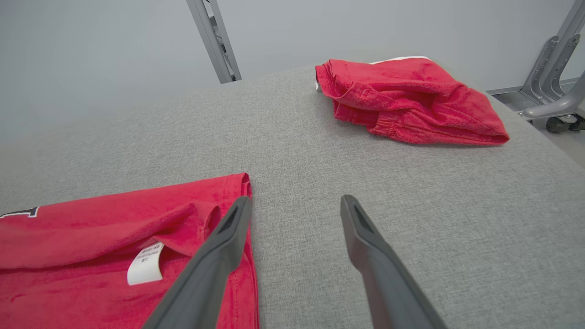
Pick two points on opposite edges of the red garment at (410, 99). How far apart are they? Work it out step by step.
True span ≈ 14.1 cm
Edge pixels: (332, 98), (489, 102)
Span in the image = √((489 − 332)² + (102 − 98)²) = 157 px
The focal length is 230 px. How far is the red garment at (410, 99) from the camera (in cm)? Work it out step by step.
Depth = focal length × true span ÷ span in the image = 230 × 14.1 ÷ 157 = 20.7 cm
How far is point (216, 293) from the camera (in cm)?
7.0
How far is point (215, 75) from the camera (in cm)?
66.6
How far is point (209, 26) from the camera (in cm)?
58.2
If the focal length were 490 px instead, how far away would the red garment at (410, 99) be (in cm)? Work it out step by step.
Depth = focal length × true span ÷ span in the image = 490 × 14.1 ÷ 157 = 44.0 cm
